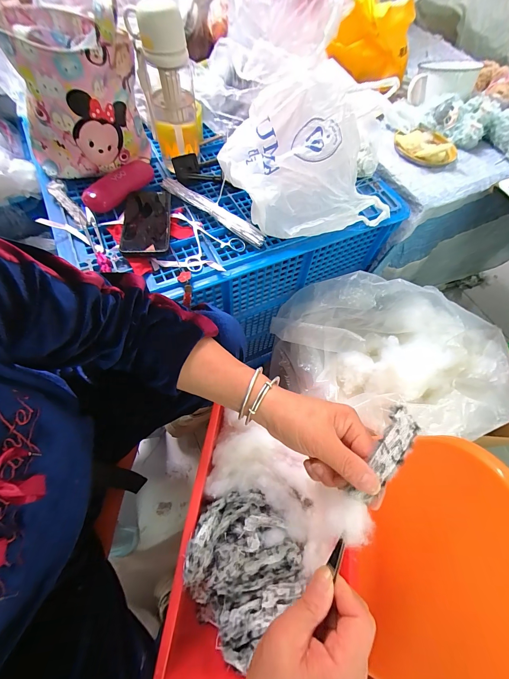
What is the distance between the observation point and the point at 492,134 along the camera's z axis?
2.213 feet

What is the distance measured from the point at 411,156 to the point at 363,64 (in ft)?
1.179

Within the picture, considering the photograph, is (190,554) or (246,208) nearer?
(190,554)

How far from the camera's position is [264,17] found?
20.41 inches

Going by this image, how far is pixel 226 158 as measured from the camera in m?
0.473

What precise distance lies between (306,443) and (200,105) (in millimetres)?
714

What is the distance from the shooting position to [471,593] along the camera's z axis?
0.303m

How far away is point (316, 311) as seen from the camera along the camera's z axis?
56.8 centimetres

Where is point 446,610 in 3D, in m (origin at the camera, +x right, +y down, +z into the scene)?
(0.222, 0.314, 0.320)

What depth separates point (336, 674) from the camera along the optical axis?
198 mm

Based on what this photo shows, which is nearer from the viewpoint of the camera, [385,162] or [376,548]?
[376,548]

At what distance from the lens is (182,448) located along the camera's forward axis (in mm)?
809

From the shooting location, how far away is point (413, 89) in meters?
0.693

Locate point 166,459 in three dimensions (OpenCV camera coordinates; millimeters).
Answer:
(-251, 341, 788)

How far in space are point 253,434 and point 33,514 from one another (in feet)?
0.904

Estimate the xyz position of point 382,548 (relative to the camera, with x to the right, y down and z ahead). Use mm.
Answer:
(191, 311, 412)

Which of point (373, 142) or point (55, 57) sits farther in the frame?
point (373, 142)

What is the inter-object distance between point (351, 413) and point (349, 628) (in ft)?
0.539

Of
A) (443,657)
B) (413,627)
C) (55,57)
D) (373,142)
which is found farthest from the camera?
(373,142)

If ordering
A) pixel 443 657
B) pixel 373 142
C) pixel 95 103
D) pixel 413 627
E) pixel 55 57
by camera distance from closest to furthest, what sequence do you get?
pixel 443 657 < pixel 413 627 < pixel 55 57 < pixel 95 103 < pixel 373 142

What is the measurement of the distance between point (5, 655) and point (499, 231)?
1.305 m

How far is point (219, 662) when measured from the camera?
1.126ft

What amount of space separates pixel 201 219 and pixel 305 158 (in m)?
0.211
